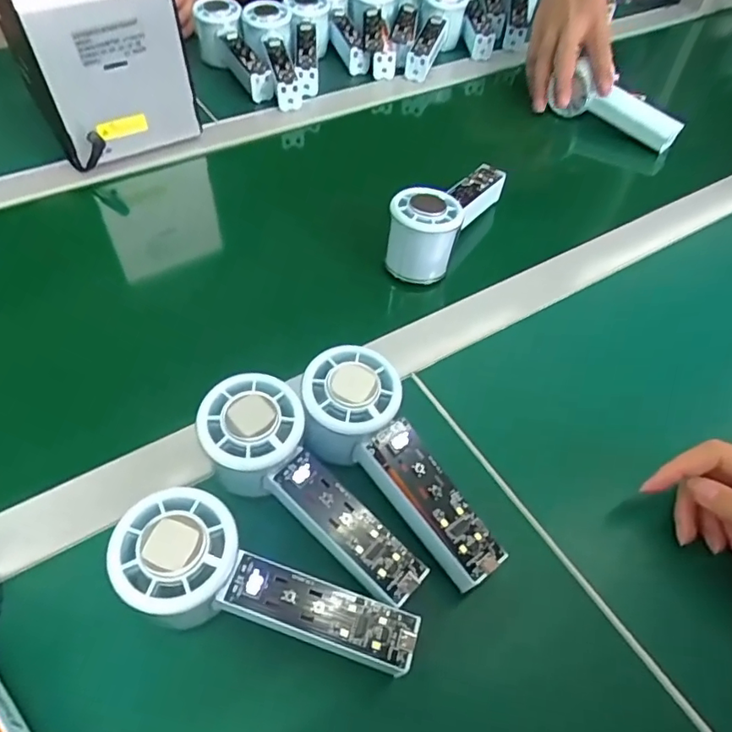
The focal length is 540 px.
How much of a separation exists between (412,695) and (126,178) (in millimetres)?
508

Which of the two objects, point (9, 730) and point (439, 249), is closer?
point (9, 730)

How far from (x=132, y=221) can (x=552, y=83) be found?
513mm

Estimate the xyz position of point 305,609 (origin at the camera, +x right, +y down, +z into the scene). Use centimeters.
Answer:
(-2.9, 11.8, 26.0)

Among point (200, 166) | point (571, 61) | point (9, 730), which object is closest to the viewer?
point (9, 730)

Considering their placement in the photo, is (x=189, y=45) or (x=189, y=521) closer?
(x=189, y=521)

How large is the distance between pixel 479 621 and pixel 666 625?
11.0 centimetres

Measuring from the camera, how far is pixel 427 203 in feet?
1.369

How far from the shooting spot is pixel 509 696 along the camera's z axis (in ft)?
0.931

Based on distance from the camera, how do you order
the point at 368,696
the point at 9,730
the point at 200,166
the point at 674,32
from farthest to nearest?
1. the point at 674,32
2. the point at 200,166
3. the point at 368,696
4. the point at 9,730

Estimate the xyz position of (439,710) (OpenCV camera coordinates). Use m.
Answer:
(0.038, 0.178, 0.279)

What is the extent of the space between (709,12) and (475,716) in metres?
1.093

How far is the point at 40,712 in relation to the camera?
256 millimetres

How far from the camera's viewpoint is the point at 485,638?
0.297 metres

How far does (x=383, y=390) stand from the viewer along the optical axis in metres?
0.312

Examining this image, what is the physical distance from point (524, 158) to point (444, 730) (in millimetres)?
594

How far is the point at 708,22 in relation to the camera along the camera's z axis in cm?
89.2

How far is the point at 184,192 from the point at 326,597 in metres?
0.475

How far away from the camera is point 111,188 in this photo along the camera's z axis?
1.739ft

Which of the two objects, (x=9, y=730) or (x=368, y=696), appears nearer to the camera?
(x=9, y=730)

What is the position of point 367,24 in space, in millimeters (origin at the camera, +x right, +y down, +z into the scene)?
(2, -419, 661)

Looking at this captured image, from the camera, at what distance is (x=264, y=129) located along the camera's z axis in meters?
0.598

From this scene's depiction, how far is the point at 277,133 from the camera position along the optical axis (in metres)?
0.596
